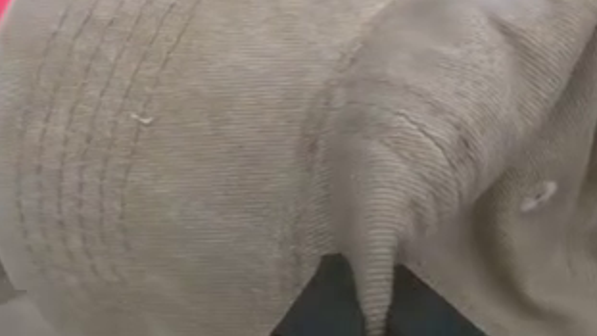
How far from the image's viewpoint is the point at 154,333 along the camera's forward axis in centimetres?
11.9

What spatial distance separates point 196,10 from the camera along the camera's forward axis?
0.393 feet

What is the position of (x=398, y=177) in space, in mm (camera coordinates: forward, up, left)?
(99, -2, -16)

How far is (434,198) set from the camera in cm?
10.1

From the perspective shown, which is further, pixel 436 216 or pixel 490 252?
pixel 490 252

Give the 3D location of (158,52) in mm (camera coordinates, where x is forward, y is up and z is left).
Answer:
(118, 22, 27)

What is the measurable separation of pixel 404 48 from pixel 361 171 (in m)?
0.025

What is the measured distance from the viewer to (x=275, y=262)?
4.32 inches

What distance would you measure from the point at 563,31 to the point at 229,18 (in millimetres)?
62

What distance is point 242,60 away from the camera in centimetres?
11.6

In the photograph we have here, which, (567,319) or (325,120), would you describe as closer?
(325,120)

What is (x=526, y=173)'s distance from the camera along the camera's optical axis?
0.123 m

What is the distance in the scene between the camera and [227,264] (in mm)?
112

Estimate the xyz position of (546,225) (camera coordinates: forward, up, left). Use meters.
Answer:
(0.130, -0.012, -0.052)

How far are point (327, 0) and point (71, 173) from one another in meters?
0.058

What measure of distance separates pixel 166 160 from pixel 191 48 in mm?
22

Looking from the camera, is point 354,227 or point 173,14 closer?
point 354,227

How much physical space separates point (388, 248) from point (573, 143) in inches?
2.16

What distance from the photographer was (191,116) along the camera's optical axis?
11.5 cm

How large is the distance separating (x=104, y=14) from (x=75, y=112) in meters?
0.020

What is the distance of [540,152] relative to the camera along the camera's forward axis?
0.403ft
